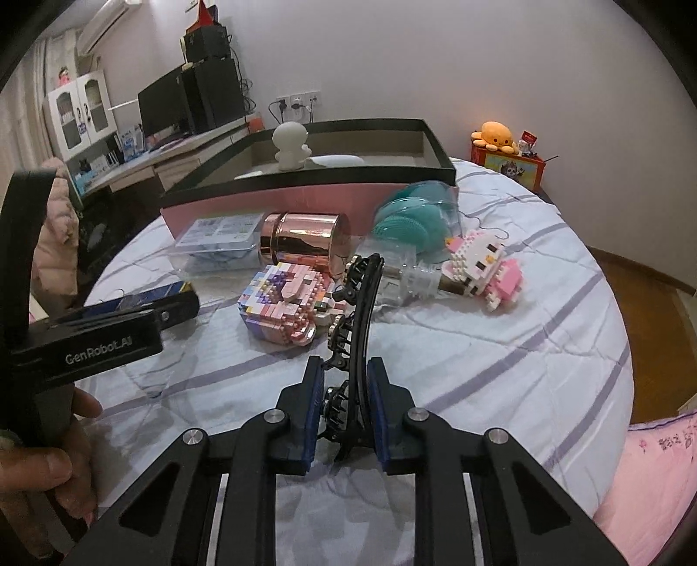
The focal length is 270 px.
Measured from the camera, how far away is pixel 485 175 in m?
0.283

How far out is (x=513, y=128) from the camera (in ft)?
2.922

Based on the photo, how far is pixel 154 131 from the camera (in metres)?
1.134

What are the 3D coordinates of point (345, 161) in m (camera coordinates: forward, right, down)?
(0.210, 0.002, -0.118)

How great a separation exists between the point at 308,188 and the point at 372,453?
0.591 feet

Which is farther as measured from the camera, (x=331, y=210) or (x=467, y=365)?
(x=331, y=210)

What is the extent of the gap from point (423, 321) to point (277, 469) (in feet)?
0.370

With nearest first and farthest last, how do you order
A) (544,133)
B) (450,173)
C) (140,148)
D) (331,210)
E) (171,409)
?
(171,409) → (450,173) → (331,210) → (544,133) → (140,148)

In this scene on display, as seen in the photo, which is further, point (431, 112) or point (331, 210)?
point (431, 112)

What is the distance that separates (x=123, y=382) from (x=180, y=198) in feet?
0.572

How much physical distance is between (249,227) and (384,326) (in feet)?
0.402

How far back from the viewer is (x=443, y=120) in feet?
3.255

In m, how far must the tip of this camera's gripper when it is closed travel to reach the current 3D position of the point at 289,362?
0.032

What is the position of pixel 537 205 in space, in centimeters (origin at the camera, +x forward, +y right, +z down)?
(23.1, 21.9, -10.5)

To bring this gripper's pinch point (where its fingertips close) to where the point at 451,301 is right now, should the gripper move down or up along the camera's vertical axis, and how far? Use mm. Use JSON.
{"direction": "up", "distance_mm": 35}

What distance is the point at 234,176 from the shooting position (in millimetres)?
342

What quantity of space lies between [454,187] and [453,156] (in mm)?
1211

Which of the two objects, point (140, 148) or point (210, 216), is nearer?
point (210, 216)

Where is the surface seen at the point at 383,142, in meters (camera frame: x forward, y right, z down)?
(0.350, 0.059, -0.233)

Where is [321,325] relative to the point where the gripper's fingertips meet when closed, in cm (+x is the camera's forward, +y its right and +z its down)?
(2.3, -1.4, -2.2)

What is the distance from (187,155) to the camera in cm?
86.7

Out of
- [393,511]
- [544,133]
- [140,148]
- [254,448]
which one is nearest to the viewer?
[254,448]

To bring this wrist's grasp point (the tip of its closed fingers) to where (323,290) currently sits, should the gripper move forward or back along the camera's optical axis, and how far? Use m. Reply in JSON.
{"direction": "forward", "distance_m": 0.028}

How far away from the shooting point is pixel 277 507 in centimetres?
8.7

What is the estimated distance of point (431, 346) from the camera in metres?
0.137

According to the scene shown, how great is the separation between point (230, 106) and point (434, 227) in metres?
1.376

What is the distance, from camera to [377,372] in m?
0.102
